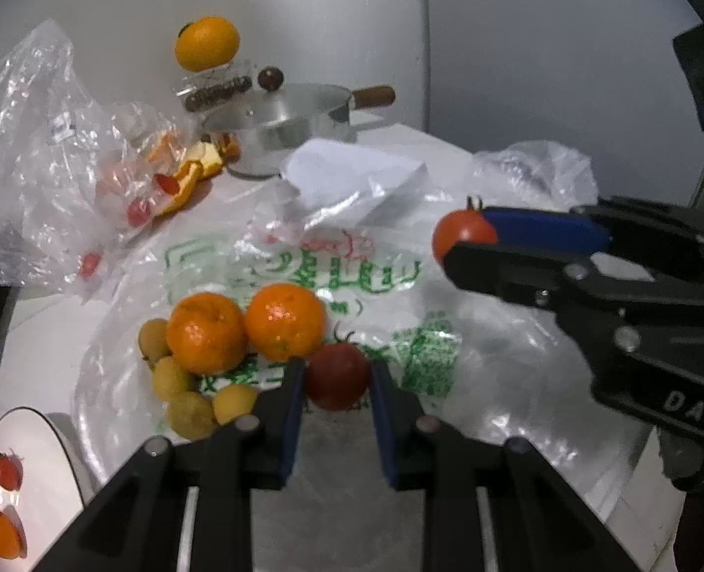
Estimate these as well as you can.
Between pixel (x=385, y=219) and pixel (x=354, y=182), which is further from where the shot was taken? pixel (x=385, y=219)
Tell me the distance from the viewpoint to pixel (x=142, y=344). Use cm. A rough figure will do. Number only. 14
I'm checking: pixel (x=233, y=123) further than 50 cm from the camera? No
how far is it pixel (x=233, y=123) to pixel (x=152, y=189)
Use cm. A rough figure will do. Number only. 11
i need the depth for pixel (x=306, y=432)
Use cm. A rough figure will do. Number only. 13
Judging by depth only, is pixel (x=152, y=189) nearer to the viewer than pixel (x=173, y=320)? No
